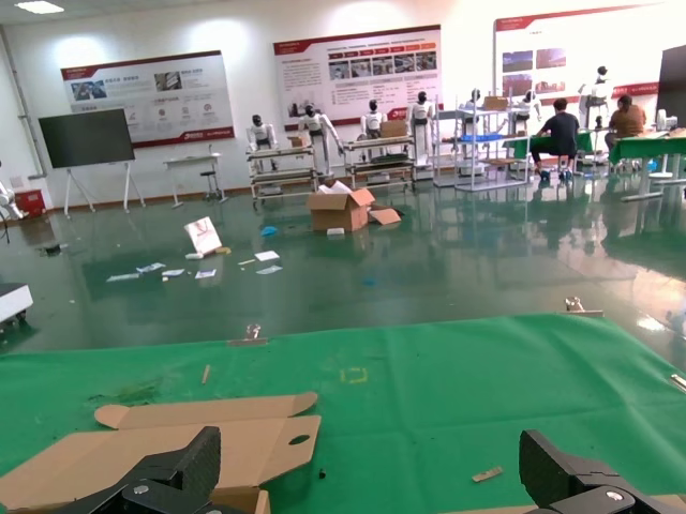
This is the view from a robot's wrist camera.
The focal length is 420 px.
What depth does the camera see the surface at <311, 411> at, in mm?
The depth is 552 mm.
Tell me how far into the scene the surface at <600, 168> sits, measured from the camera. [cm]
Estimated at 616.5 cm.
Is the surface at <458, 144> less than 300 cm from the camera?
no
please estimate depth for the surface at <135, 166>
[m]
Roughly 6.376 m.
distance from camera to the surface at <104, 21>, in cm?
About 585.2 cm from the camera.
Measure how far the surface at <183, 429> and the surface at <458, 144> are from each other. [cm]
635.0 cm
